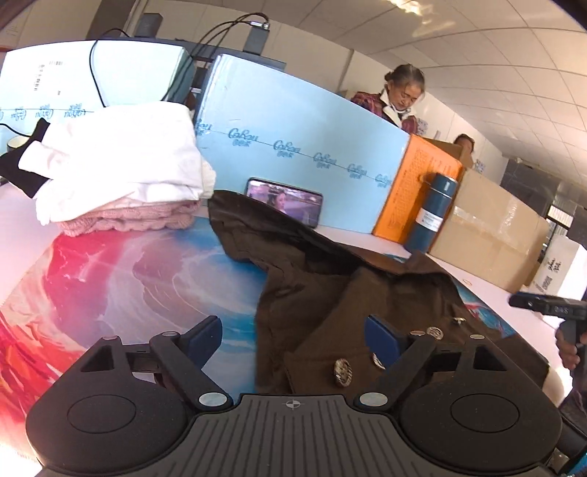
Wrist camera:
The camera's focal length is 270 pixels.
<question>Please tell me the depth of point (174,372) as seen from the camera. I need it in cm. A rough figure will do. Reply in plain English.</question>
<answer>Around 7 centimeters.</answer>
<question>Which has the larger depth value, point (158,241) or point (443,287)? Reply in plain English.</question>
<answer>Point (443,287) is the farther one.</answer>
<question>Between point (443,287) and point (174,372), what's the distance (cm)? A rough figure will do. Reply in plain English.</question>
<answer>About 46 centimeters apart.</answer>
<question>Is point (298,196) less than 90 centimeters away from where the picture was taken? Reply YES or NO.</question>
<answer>YES.</answer>
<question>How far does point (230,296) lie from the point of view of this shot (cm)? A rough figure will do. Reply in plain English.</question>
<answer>Close to 27 centimeters.</answer>
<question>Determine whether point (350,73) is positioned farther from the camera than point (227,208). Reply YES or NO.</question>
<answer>YES.</answer>
